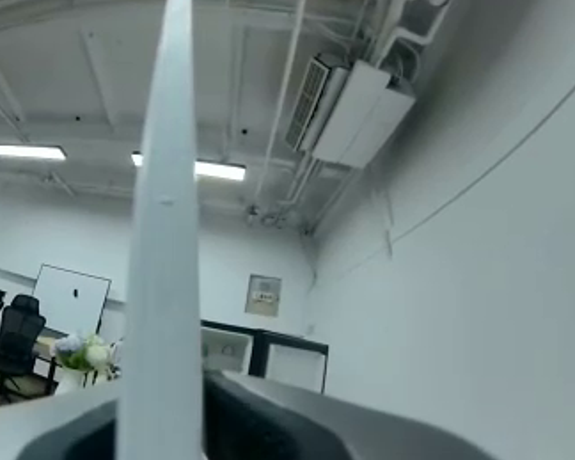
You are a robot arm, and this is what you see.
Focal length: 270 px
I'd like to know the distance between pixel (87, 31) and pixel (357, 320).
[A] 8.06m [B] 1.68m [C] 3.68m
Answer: C
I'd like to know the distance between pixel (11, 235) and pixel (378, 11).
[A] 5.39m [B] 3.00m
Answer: A
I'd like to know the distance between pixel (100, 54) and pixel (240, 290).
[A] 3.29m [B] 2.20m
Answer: A
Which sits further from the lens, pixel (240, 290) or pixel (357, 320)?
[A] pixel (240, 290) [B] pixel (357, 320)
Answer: A
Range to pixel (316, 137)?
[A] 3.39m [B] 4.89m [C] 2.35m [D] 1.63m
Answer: C
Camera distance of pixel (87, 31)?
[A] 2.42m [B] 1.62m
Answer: B
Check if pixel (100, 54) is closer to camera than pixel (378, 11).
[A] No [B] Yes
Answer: A
